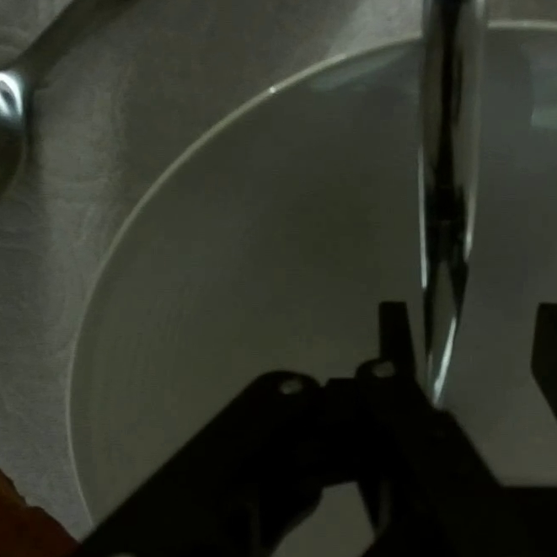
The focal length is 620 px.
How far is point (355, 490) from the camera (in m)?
0.19
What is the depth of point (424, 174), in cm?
14.7
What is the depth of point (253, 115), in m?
0.13
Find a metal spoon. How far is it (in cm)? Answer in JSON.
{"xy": [459, 145], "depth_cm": 14.2}
